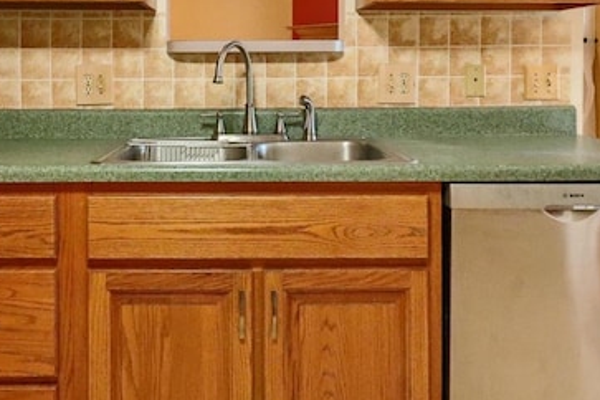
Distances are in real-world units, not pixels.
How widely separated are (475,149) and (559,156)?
225 millimetres

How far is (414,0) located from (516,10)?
46 cm

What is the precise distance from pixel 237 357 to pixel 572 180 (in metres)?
0.79

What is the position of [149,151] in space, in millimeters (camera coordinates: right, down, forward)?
(-406, -131, 2481)

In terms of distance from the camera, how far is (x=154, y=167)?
192cm

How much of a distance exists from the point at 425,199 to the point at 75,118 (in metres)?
1.10

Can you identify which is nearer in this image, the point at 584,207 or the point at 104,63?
the point at 584,207

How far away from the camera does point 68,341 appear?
6.39ft

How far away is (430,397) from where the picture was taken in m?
2.01

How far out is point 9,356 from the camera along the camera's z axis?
76.4 inches

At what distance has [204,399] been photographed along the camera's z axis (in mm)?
1976

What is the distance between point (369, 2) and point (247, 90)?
1.34ft

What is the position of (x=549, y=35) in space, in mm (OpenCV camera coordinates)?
(713, -472, 2708)

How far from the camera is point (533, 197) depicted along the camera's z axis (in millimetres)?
1970

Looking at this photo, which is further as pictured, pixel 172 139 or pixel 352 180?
pixel 172 139

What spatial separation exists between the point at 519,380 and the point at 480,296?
203mm

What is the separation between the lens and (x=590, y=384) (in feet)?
6.65

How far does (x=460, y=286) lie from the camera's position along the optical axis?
1985 mm

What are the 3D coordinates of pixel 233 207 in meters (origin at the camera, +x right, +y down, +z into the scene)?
(-0.14, 0.02, 1.93)

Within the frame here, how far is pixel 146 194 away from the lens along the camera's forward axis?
6.30 ft

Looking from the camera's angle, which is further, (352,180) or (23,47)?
(23,47)
